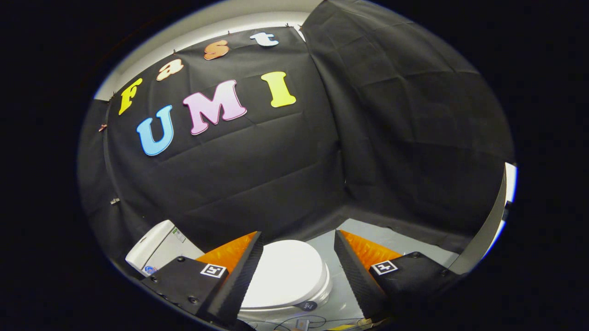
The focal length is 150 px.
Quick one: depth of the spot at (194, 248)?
40.2 cm.
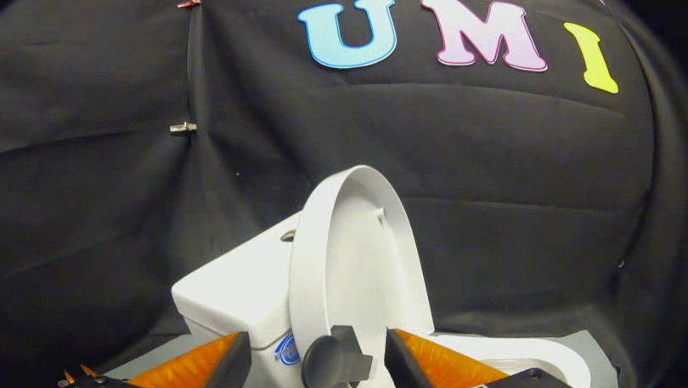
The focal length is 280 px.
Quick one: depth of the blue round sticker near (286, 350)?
18.4 cm.
